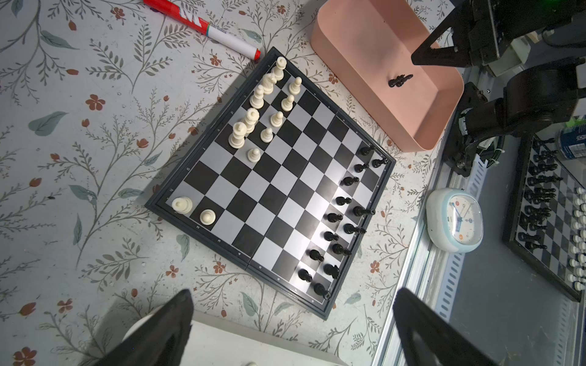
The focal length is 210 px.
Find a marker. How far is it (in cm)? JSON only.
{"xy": [226, 37], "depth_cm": 27.1}
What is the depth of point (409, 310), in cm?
8.3
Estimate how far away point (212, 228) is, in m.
0.233
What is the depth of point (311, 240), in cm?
27.1
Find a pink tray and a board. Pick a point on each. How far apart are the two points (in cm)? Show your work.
Pink tray: at (367, 37), depth ~ 37.1 cm
Board: at (271, 199), depth ~ 25.9 cm
Gap in the image plane ~ 30.9 cm
Depth gap = 37.1 - 25.9 = 11.2 cm
Total distance = sqrt(gap in the image plane**2 + depth gap**2) = sqrt(30.9**2 + 11.2**2) = 32.9 cm
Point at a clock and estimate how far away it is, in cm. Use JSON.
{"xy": [452, 207], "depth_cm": 35.7}
